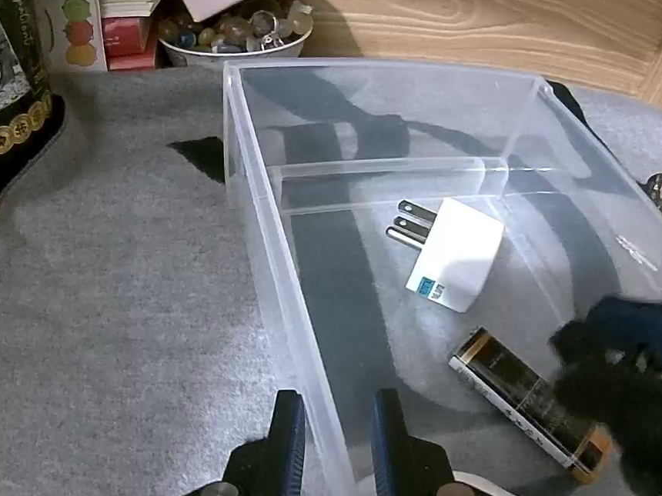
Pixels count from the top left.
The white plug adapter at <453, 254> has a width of 2.8 centimeters.
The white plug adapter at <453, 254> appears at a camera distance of 18.2 centimeters.
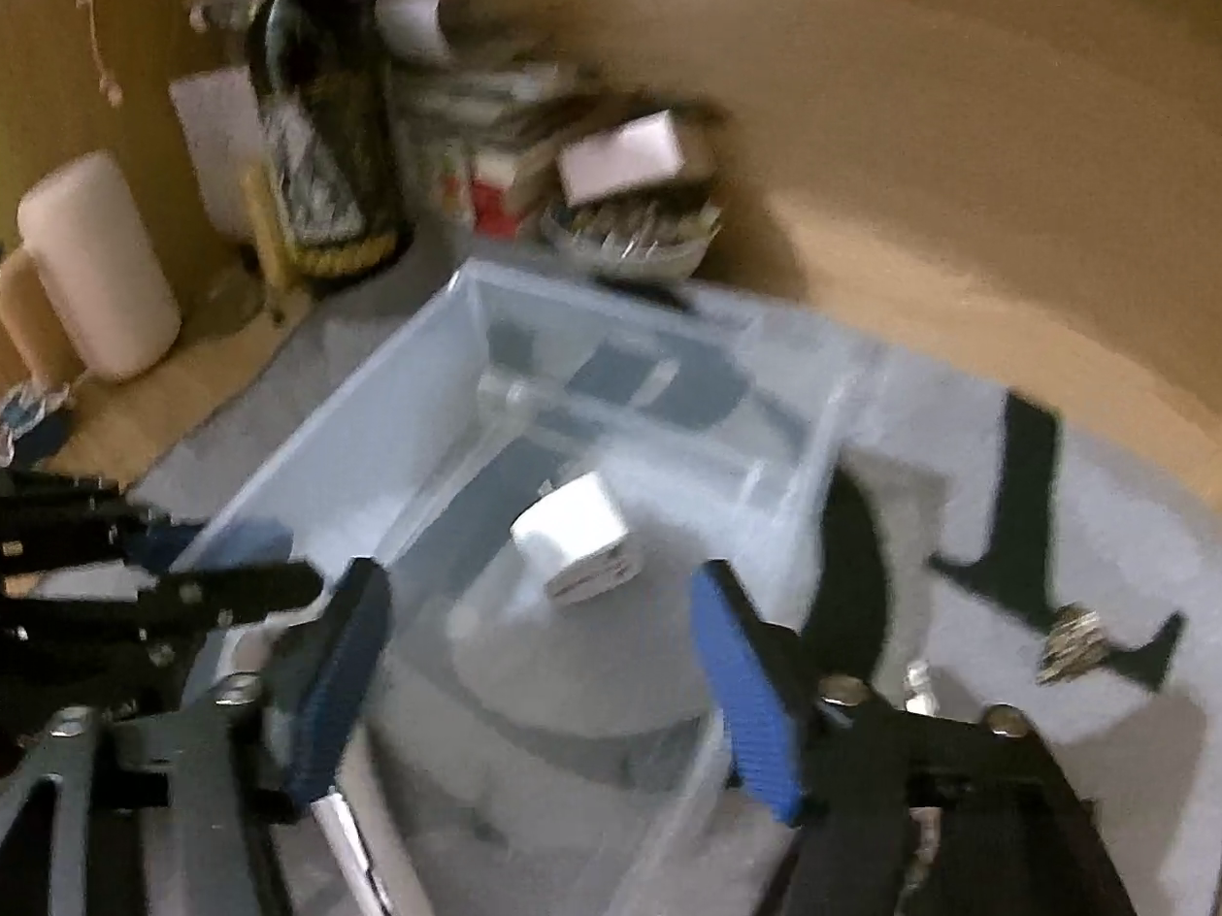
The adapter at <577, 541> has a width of 3.5 centimeters.
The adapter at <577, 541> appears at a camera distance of 19.4 centimeters.
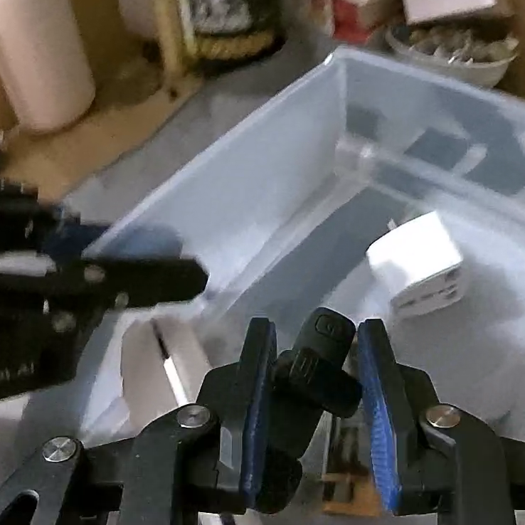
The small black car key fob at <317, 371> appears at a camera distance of 10.7 centimeters.
